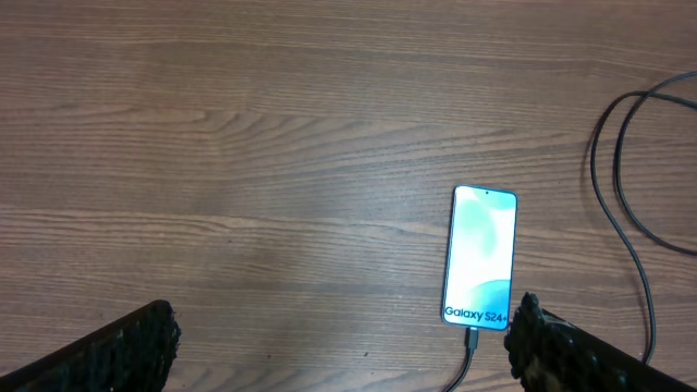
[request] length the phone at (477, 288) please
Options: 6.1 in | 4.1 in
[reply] 6.1 in
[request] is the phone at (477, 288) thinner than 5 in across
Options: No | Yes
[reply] Yes
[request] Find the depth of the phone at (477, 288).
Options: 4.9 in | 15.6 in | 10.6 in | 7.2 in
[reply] 15.6 in
